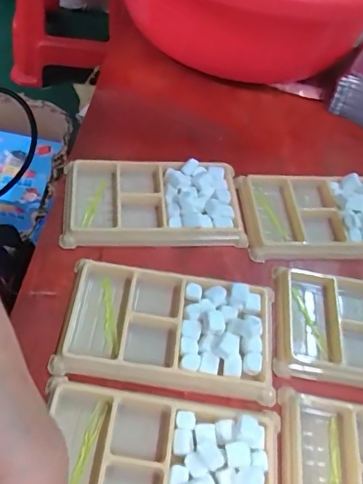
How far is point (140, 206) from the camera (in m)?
0.36
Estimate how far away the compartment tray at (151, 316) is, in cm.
30.7
